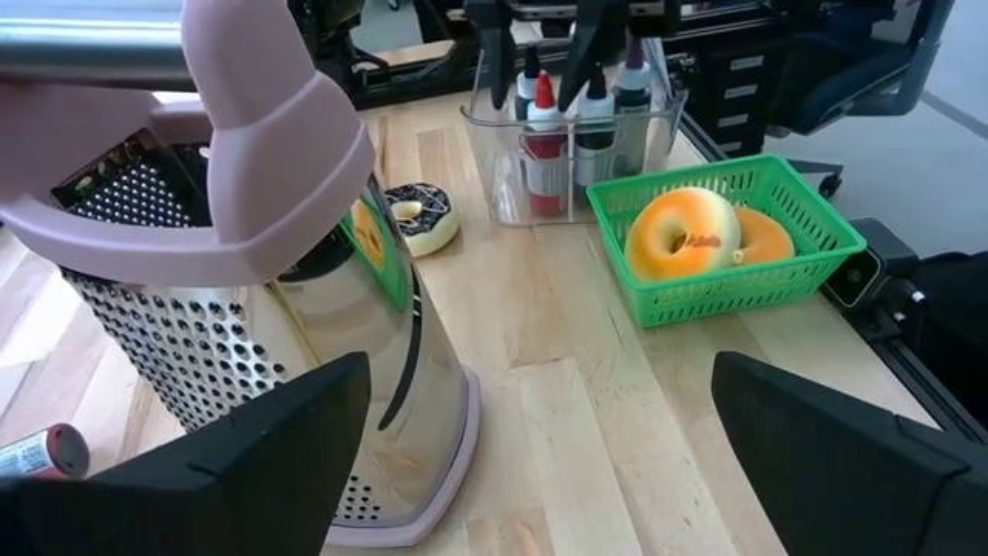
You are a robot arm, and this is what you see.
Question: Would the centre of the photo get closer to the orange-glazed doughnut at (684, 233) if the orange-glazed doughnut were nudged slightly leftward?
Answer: Yes

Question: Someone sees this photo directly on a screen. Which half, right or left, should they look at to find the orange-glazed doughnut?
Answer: Right

